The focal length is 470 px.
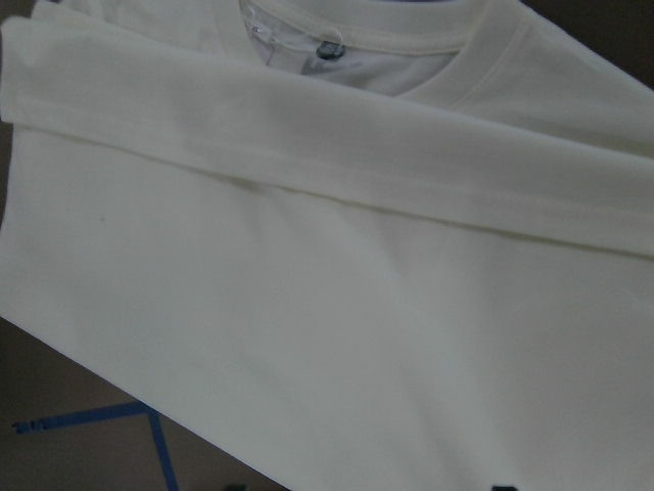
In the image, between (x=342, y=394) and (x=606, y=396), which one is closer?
(x=606, y=396)

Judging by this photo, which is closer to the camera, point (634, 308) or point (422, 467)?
point (634, 308)

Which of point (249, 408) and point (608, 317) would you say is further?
point (249, 408)

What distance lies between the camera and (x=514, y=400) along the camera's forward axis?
258mm

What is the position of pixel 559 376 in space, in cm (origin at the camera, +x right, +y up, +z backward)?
(12.3, -7.0, -25.0)

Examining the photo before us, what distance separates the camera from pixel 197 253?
328mm

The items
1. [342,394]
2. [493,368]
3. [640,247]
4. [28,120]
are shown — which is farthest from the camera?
[28,120]

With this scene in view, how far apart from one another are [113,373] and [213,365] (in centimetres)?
8.8

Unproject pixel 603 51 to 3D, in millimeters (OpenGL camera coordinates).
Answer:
(140, 98, -240)

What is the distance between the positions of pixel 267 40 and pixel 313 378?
217 mm

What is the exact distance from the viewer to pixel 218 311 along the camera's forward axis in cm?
31.8

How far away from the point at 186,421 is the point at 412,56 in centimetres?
27.8

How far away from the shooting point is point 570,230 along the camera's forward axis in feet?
0.802

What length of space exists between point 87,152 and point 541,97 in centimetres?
30.4

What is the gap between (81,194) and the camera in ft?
1.151

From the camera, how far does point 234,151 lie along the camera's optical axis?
1.017ft

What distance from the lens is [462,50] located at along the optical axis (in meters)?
0.254

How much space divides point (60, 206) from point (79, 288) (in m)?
0.064

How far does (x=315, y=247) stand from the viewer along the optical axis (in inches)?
11.39

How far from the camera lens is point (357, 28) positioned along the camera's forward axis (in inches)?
11.09

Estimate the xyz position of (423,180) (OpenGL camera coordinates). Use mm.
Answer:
(53, 35, -263)

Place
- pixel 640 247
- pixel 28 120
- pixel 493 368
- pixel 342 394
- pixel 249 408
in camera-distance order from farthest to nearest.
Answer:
pixel 28 120, pixel 249 408, pixel 342 394, pixel 493 368, pixel 640 247

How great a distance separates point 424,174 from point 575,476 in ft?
0.586
